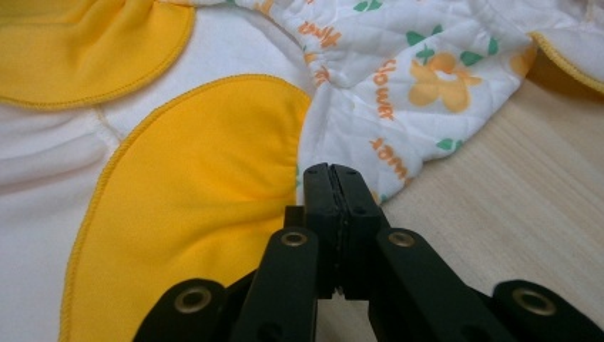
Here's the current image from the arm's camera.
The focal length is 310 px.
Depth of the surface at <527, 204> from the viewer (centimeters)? 11.4 cm
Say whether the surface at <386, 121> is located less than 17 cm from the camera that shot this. yes
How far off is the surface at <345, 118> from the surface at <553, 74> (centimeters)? 10.5 cm
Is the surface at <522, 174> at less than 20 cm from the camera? yes
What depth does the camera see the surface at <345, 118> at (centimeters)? 10.9 cm
